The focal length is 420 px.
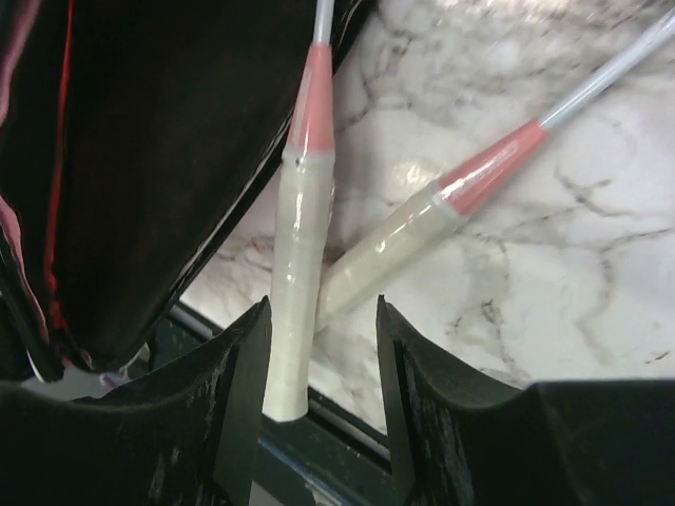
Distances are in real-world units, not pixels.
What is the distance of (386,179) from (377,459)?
205 millimetres

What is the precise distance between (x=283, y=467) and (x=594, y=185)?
1.076 ft

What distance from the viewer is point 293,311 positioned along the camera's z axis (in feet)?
0.718

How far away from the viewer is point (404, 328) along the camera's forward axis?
0.376 feet

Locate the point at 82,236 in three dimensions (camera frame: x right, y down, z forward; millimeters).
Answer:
(-123, -9, 196)

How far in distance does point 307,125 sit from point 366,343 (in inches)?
5.52

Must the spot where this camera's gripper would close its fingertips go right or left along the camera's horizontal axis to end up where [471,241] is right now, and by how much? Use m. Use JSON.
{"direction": "right", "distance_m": 0.070}

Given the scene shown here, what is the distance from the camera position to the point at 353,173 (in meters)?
0.223

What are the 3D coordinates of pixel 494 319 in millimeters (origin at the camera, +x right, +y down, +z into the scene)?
(78, 33, 208)

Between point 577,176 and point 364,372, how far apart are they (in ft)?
0.559

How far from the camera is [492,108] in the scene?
0.574ft

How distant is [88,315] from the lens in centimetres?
21.8

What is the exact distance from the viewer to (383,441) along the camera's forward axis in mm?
287

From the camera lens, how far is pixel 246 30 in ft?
0.629

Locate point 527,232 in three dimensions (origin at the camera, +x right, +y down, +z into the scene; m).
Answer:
(0.084, -0.010, 0.185)

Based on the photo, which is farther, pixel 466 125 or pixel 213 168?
pixel 213 168

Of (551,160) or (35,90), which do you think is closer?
(35,90)

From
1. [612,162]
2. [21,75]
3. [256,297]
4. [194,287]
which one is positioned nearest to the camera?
[21,75]

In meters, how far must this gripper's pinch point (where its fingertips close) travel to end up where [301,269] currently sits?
0.063

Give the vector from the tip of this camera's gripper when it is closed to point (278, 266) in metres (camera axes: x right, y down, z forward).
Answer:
(-0.025, -0.014, 0.063)

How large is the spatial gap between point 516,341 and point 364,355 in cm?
9.6

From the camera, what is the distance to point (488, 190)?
0.561 ft

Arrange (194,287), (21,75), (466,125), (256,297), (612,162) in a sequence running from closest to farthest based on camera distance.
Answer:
1. (21,75)
2. (612,162)
3. (466,125)
4. (256,297)
5. (194,287)

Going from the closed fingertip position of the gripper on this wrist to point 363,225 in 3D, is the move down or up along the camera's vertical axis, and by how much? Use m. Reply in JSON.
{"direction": "up", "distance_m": 0.036}

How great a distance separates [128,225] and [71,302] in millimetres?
49

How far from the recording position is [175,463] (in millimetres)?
63

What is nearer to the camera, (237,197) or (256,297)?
(237,197)
